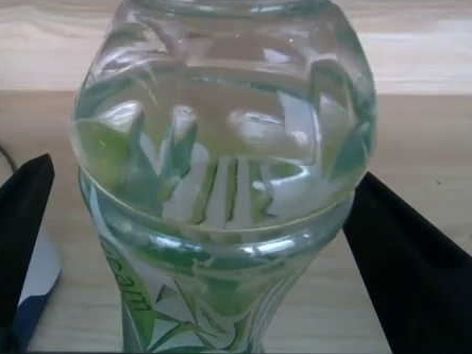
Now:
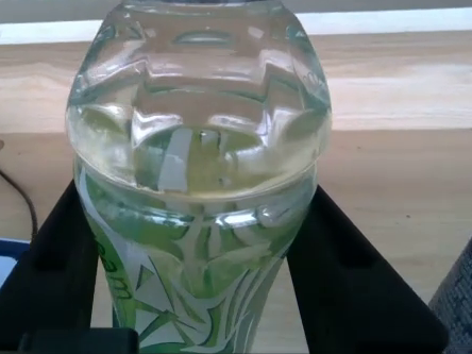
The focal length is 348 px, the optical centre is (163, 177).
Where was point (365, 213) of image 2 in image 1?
[391, 179]
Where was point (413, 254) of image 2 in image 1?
[448, 223]
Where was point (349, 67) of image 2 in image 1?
[373, 21]
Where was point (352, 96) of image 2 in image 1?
[373, 55]
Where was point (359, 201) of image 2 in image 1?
[384, 166]
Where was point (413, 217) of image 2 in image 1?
[443, 184]
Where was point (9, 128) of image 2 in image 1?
out of view
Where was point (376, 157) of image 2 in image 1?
[398, 122]
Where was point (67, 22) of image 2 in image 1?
out of view
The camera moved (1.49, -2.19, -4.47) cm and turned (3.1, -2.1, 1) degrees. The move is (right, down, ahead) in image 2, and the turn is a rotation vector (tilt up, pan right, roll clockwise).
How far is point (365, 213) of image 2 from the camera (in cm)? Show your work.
In image 1: (391, 179)
Lens distortion: small
With the camera's turn undone = (391, 179) rotated by (-3.1, 2.1, -1) degrees = (410, 194)
Disparity in x = 410 − 365 = 45 px
Pixels from centre = 410 − 163 = 247 px
Depth = (focal length × move right − pixels from centre × move ahead) ÷ disparity = (348 × 1.49 − 247 × (-4.47)) ÷ 45 = (518.52 − (-1104.09)) ÷ 45 = 1622.61 ÷ 45 = 36.1 cm
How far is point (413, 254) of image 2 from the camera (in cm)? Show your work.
In image 1: (448, 223)
Lens distortion: small
With the camera's turn undone = (448, 223) rotated by (-3.1, 2.1, -1) degrees = (474, 239)
Disparity in x = 474 − 413 = 61 px
Pixels from centre = 474 − 163 = 311 px
Depth = (focal length × move right − pixels from centre × move ahead) ÷ disparity = (348 × 1.49 − 311 × (-4.47)) ÷ 61 = (518.52 − (-1390.17)) ÷ 61 = 1908.69 ÷ 61 = 31.3 cm
